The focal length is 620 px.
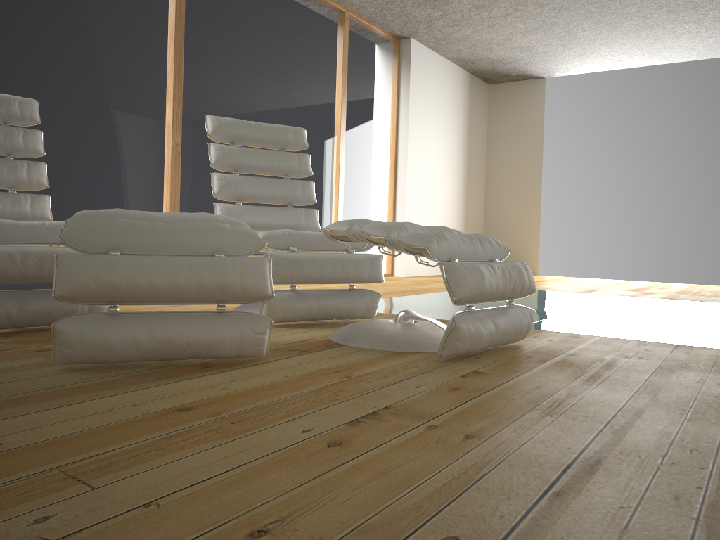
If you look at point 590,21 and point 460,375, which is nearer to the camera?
point 460,375

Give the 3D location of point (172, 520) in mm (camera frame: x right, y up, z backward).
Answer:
(-235, -337, -780)

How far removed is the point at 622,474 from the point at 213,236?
124 centimetres

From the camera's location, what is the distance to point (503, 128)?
801cm

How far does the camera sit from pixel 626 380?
1.71 m

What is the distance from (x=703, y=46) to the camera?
633 centimetres

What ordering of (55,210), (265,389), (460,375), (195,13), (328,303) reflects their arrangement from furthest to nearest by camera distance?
(195,13)
(55,210)
(328,303)
(460,375)
(265,389)

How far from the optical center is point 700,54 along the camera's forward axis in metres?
6.61

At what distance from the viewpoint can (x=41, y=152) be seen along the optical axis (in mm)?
2836

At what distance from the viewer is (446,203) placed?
7181 mm

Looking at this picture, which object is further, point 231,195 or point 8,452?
point 231,195

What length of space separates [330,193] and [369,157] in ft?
2.44

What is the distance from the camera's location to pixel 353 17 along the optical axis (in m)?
5.74

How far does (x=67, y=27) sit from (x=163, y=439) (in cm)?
310

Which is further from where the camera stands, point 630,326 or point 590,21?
point 590,21

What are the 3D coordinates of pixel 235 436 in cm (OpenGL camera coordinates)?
(-22, -33, -112)

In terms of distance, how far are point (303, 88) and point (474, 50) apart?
95.8 inches

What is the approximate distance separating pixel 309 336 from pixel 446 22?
449 centimetres

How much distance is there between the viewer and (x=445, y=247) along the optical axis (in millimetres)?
1991

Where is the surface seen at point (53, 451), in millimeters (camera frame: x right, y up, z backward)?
(-497, -325, -1010)

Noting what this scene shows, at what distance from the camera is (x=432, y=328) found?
86.8 inches

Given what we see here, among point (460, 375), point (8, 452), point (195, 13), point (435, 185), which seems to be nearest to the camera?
point (8, 452)

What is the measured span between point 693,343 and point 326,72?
3.90 meters
